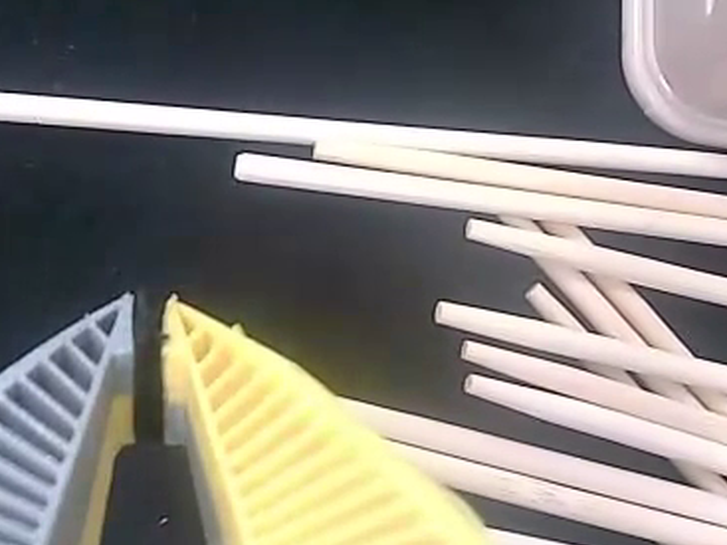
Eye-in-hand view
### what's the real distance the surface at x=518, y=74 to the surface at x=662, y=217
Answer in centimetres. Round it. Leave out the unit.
4

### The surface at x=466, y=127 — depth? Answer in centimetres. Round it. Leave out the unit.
20

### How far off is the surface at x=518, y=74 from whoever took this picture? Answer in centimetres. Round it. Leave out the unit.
21

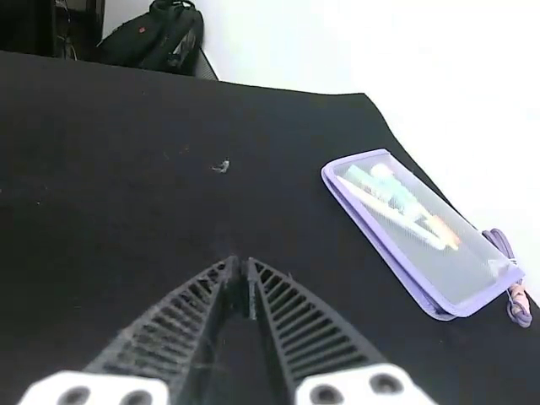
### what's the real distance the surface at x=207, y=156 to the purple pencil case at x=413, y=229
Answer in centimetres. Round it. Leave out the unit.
23

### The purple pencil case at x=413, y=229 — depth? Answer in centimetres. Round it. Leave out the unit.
40

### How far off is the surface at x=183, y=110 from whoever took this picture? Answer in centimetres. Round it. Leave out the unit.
41

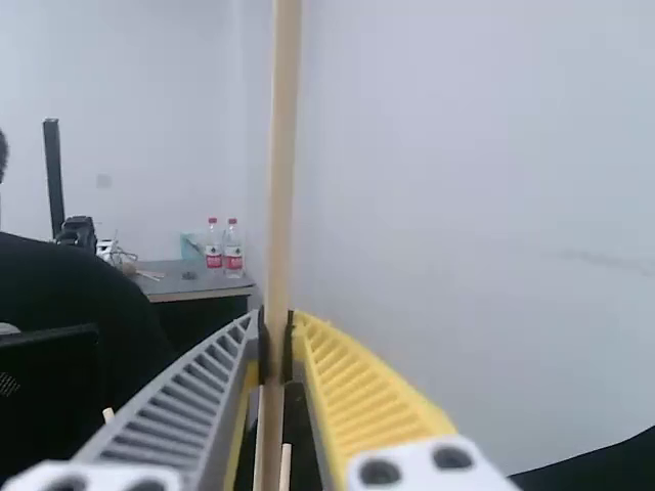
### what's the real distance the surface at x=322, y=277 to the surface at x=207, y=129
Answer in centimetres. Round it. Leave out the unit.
88

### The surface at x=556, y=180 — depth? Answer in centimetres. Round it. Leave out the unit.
68

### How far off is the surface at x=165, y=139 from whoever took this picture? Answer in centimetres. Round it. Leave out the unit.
180

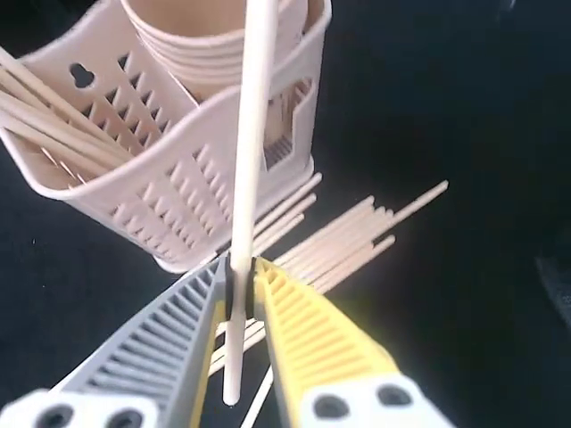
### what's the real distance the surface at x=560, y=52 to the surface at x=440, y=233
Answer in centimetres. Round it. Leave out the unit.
22

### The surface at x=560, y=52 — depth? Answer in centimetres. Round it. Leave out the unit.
37

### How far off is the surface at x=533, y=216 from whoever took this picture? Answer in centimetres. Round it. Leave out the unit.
32

